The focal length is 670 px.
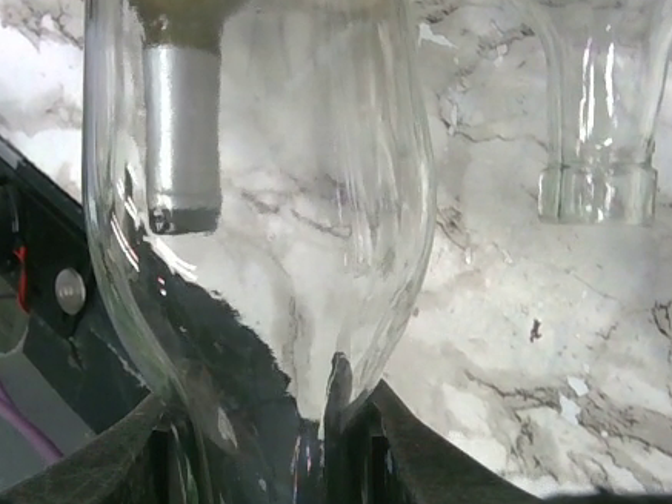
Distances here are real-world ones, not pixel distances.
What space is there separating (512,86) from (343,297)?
17.8 cm

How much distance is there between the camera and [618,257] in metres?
0.251

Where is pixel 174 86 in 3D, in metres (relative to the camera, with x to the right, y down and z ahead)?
(-0.030, -0.031, 0.125)

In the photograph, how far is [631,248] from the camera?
0.248 metres

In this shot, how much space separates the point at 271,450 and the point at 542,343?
0.599ft

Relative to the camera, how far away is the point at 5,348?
476mm

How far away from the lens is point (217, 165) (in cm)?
12.1

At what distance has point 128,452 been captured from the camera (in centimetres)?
9.1

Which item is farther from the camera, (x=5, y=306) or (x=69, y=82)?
(x=5, y=306)

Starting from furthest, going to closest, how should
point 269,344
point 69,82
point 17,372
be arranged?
1. point 17,372
2. point 69,82
3. point 269,344

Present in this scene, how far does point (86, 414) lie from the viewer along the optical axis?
0.429m

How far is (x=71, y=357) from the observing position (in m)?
0.431

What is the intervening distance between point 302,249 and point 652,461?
0.194 meters

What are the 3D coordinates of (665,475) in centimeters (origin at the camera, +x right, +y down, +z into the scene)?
(12.1, 8.3, 24.6)

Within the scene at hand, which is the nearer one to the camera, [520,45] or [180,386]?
[180,386]

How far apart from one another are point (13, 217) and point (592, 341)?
36.9 centimetres

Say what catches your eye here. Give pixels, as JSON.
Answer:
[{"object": "clear glass wine bottle", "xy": [265, 168]}]

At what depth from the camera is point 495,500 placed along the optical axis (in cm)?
7.3
